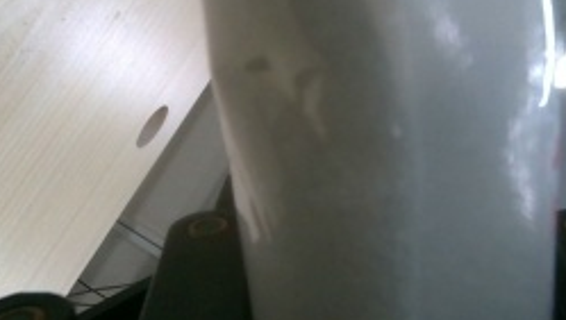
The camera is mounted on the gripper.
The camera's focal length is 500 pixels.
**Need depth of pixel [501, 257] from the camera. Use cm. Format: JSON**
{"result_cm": 6.1}

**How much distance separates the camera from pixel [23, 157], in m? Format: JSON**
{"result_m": 0.324}

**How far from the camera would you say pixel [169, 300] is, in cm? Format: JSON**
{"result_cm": 7.2}

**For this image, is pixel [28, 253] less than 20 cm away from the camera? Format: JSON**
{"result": false}

